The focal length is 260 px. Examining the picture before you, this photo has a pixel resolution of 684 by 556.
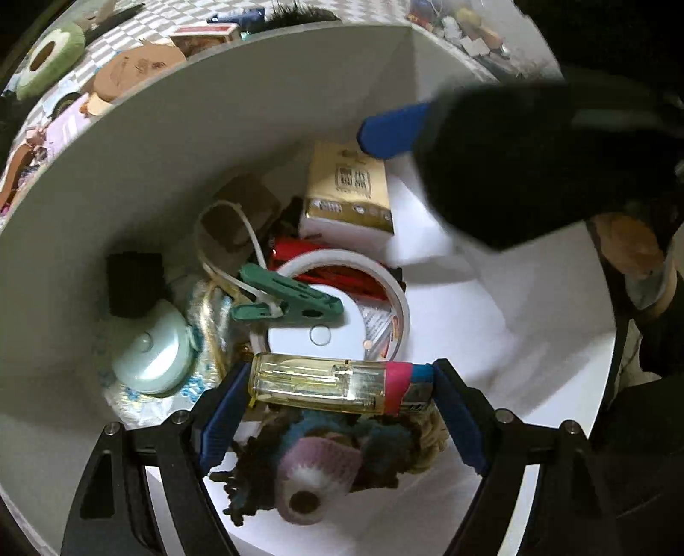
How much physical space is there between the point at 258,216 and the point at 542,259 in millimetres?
188

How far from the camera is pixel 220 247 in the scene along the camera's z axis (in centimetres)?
13.2

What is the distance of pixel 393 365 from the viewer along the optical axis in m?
0.11

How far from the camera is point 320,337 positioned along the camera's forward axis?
131 mm

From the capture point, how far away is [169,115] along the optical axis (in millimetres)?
62

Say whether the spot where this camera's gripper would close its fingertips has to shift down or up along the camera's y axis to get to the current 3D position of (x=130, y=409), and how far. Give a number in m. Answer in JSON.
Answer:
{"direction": "down", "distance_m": 0.025}

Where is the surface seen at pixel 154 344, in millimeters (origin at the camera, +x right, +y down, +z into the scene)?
(-89, 25, 102)

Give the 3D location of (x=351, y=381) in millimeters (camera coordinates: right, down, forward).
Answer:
(5, 36, 103)

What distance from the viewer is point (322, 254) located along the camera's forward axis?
5.13 inches

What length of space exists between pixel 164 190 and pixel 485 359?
0.842 ft

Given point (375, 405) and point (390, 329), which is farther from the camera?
point (390, 329)

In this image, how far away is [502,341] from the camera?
20.9 cm

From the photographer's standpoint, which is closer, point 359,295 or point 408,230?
point 359,295

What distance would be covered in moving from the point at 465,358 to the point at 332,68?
223 mm

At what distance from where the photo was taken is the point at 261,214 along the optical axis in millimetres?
138

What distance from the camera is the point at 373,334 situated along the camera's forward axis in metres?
0.15

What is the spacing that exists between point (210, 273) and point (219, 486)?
142mm

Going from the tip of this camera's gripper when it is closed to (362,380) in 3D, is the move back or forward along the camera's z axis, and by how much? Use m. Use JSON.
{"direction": "back", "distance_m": 0.028}

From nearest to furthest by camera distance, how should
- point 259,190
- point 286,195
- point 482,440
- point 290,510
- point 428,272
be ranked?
point 482,440
point 290,510
point 259,190
point 286,195
point 428,272

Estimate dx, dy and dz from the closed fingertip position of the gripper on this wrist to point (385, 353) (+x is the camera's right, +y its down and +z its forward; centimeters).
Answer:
(2.8, 0.0, 2.0)

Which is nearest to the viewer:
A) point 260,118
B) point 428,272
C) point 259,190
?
point 260,118

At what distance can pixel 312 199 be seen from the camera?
134 millimetres

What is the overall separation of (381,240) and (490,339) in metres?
0.14

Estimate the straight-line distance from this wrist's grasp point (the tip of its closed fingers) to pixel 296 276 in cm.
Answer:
4.8

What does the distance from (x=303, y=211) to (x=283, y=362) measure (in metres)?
0.08

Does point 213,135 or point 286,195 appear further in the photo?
point 286,195

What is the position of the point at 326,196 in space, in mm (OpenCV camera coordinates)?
(-7, -53, 137)
